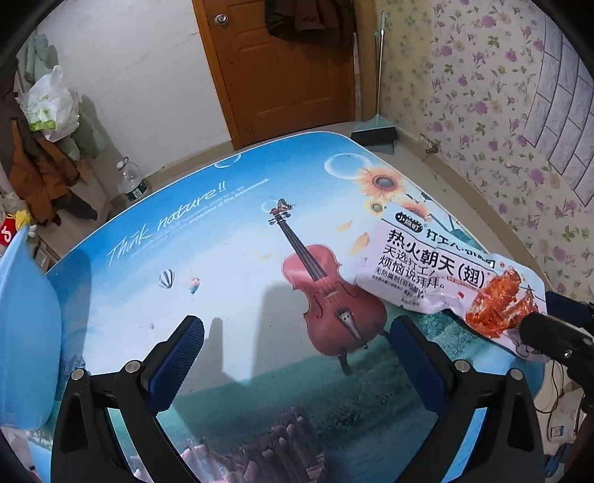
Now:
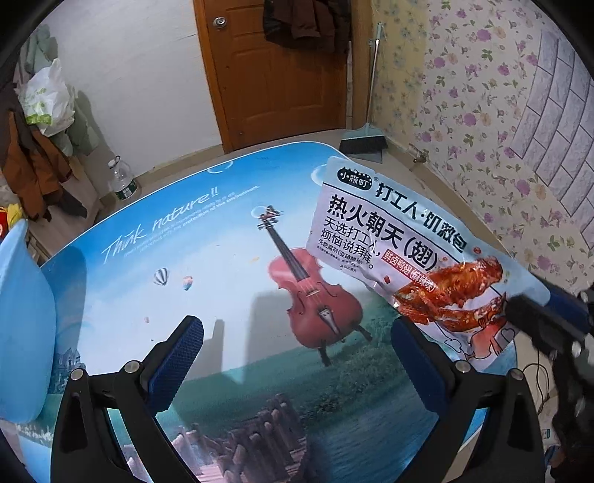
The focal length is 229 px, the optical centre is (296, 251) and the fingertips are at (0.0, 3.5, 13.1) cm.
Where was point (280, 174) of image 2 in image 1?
[291, 166]
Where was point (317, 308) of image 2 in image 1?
[336, 311]
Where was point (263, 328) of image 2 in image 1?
[276, 334]
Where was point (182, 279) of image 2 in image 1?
[188, 281]
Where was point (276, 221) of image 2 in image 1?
[289, 215]
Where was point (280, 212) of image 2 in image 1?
[292, 205]
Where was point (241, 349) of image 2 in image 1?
[252, 357]
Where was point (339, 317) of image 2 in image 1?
[361, 320]
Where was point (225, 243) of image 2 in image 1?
[233, 240]
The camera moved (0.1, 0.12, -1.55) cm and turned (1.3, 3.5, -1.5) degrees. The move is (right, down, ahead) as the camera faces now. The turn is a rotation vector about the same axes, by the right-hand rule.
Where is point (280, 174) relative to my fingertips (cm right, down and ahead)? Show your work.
In image 1: (291, 166)
Lens distortion: small
Corrected for the turn = (291, 166) rotated by (-1.3, -3.5, 1.5) degrees = (279, 171)
Disparity in y = 171 − 174 = -3 px, too small to triangulate
Estimated depth ≈ 24.5 cm
Right of the camera ≈ -1.8 cm
Down from the camera ≈ -8.6 cm
From the fingertips = (right, down, depth) − fingertips = (-1.8, -8.6, 24.5) − (0.0, 3.5, 13.1) = (-1.8, -12.1, 11.4) cm
Would the fingertips close on that exact spot? no
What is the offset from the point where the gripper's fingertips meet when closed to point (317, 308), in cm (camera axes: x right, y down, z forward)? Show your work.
In image 1: (336, 311)
Lens distortion: small
Corrected for the turn = (336, 311) rotated by (-1.3, -3.5, 1.5) degrees = (320, 317)
Disparity in y = 317 − 308 = 9 px, too small to triangulate
Estimated depth ≈ 14.4 cm
Right of the camera = (x − centre x) × depth / focal length = (317 − 296) × 14.4 / 229 = 1.3 cm
Down from the camera = (y − centre y) × depth / focal length = (308 − 251) × 14.4 / 229 = 3.6 cm
From the fingertips = (right, down, depth) − fingertips = (1.3, 3.6, 14.4) − (0.0, 3.5, 13.1) = (1.3, 0.1, 1.3) cm
Would the fingertips close on that exact spot? maybe
